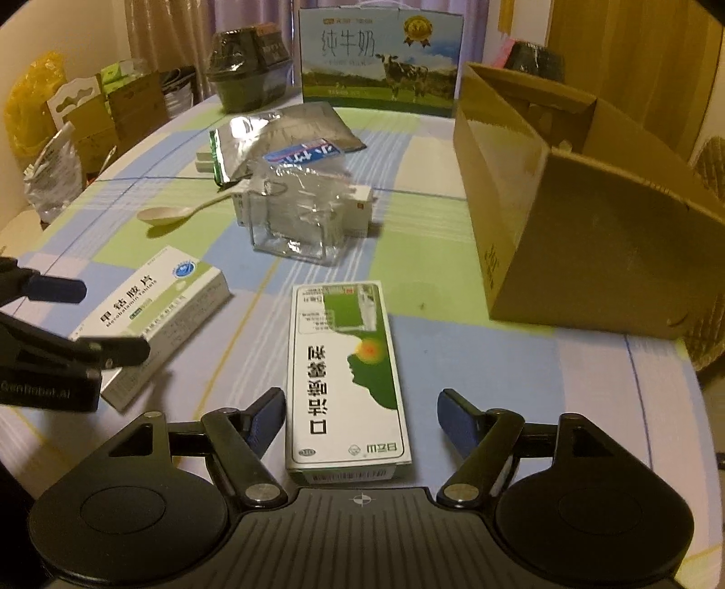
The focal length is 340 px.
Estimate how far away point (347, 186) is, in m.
0.265
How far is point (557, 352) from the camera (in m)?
0.213
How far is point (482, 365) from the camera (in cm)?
20.7
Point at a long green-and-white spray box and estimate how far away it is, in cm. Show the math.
Position in the image: (346, 375)
Edges: (287, 387), (398, 378)
Size in the image = √((398 - 287)² + (387 - 378)²) = 111 px
True size ≈ 4.9 cm
Distance from the camera = focal length × true size / size in the image = 340 × 4.9 / 111 = 15.0 cm
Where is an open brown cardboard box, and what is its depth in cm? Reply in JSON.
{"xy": [584, 217], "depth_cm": 15.5}
